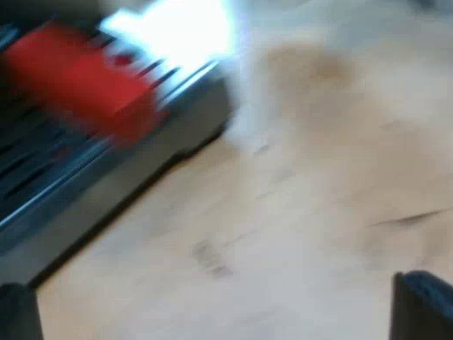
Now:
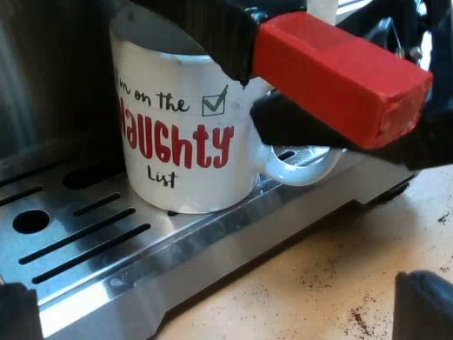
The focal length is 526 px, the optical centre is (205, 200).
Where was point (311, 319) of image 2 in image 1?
[156, 264]
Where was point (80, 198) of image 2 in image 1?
out of view
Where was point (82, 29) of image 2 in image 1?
out of view
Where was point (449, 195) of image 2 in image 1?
[265, 127]
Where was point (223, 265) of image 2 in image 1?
[66, 235]
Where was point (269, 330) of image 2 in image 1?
[121, 283]
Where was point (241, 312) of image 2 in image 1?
[93, 273]
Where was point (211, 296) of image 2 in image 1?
[63, 265]
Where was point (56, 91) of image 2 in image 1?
out of view
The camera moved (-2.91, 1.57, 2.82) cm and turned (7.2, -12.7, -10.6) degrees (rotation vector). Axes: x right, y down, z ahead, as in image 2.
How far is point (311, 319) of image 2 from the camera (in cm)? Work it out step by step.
In image 1: (156, 264)
Lens distortion: small
Corrected for the turn = (156, 264) rotated by (-7.2, 12.7, 10.6) degrees = (255, 333)
Disparity in x = 255 − 311 = -56 px
Pixels from centre = 255 − 205 = 50 px
Depth = (focal length × move right − pixels from centre × move ahead) / disparity = (526 × (-2.91) − 50 × 2.82) / (-56) = (-1530.66 − 141) / (-56) = -1671.66 / (-56) = 29.9 cm
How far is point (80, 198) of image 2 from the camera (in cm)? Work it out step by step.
In image 1: out of view, so can't triangulate
Depth ≈ 29.8 cm
